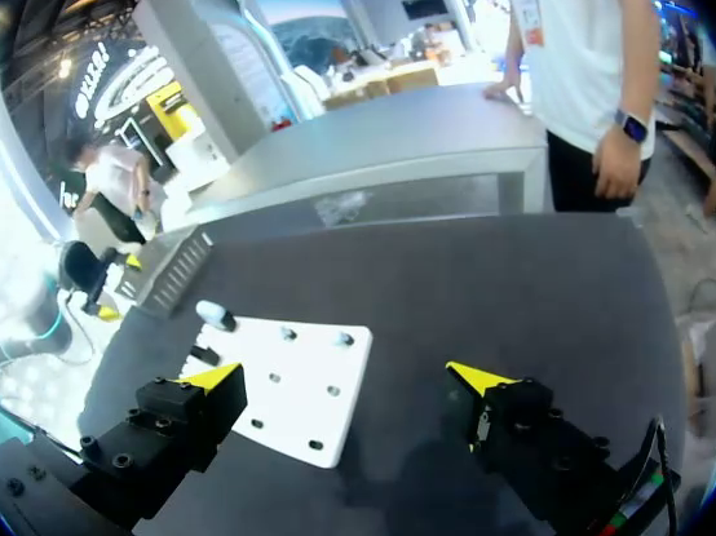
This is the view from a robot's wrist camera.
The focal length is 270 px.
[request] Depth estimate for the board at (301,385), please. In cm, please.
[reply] I'd estimate 28 cm.
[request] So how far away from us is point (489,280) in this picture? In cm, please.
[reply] The depth is 29 cm.
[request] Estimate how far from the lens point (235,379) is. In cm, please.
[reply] About 9 cm from the camera.
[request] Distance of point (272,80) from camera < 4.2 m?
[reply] Yep
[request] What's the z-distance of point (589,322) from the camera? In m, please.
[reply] That's 0.20 m.
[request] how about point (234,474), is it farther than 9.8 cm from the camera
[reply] Yep
